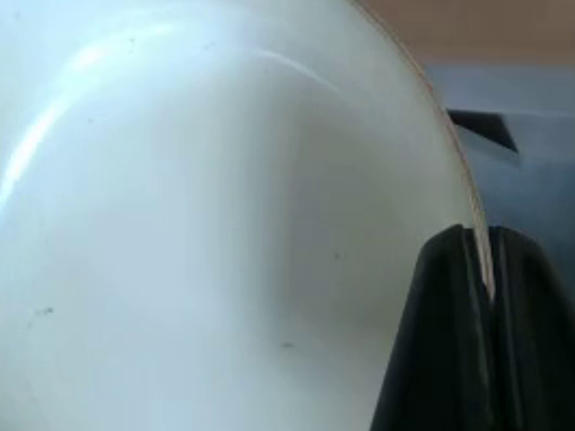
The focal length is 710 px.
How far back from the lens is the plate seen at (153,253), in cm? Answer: 18.1
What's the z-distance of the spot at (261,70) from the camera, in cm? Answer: 16.6
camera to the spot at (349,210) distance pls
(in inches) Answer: 6.2
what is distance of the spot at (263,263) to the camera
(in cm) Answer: 16.9
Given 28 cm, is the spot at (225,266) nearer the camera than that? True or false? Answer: true
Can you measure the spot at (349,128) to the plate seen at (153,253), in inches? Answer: 2.3
